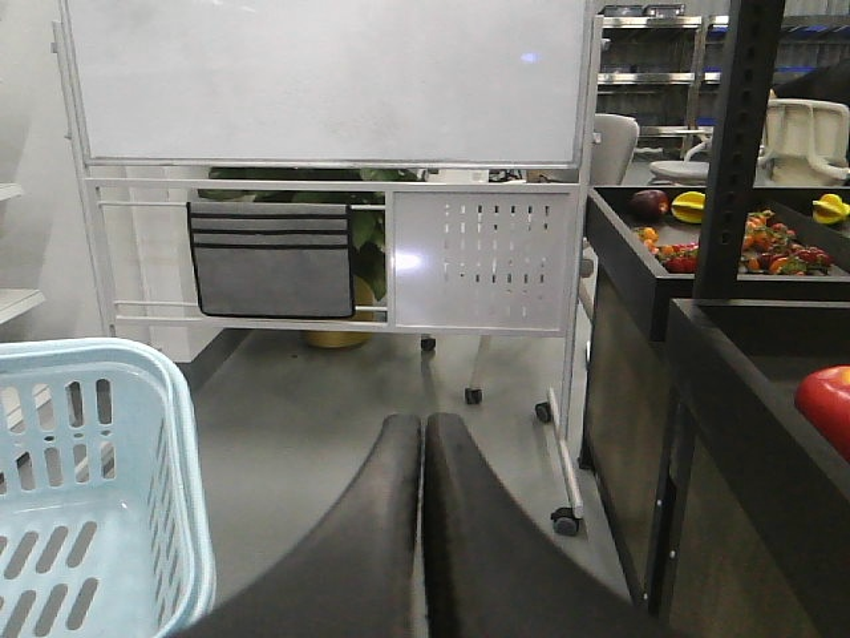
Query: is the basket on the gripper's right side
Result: No.
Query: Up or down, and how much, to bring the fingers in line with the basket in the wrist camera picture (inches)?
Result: 8.9 inches down.
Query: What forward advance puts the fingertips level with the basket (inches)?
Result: Approx. 9.1 inches.
